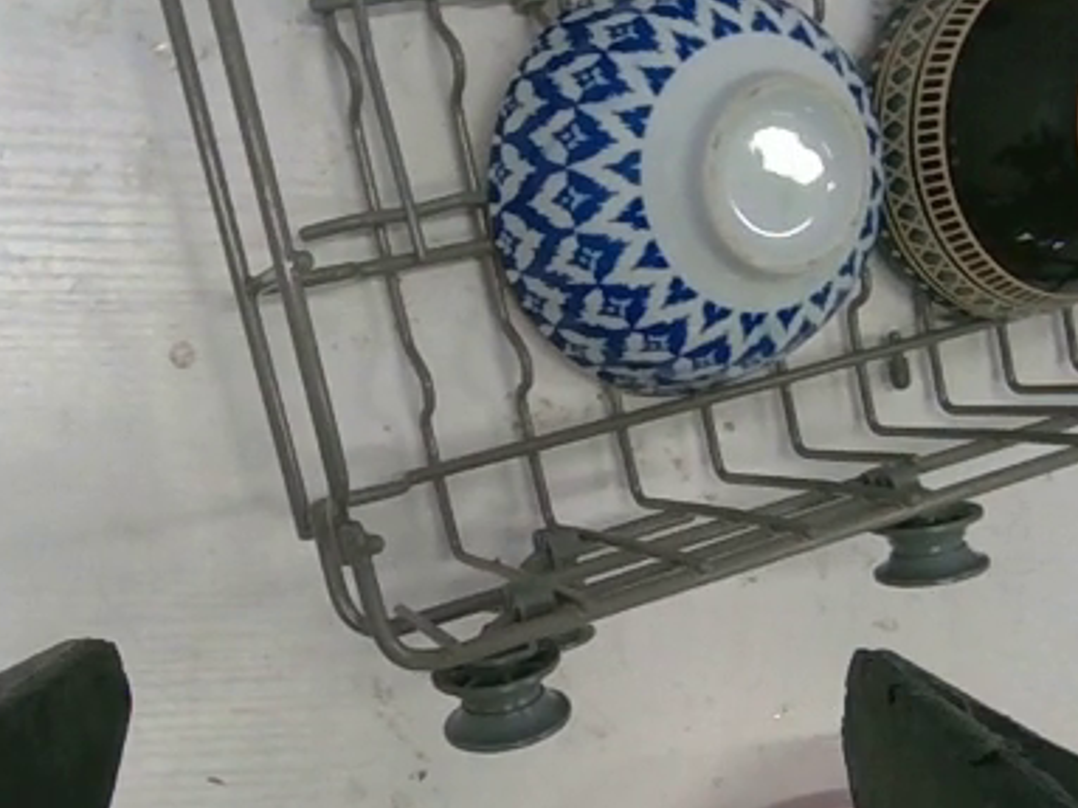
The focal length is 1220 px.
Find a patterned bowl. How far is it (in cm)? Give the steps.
Pixel: (682, 164)
Edge pixels: (488, 187), (882, 187)
Size in pixels = 882 − 488 = 394 px
Physical size ≈ 10.2 cm
Distance from the camera = focal length × physical size / size in pixels = 1220 × 10.2 / 394 = 31.6 cm
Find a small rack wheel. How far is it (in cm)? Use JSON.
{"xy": [930, 558], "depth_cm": 31.5}
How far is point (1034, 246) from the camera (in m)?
0.353
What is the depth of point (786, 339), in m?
0.332
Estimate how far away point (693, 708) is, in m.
0.390
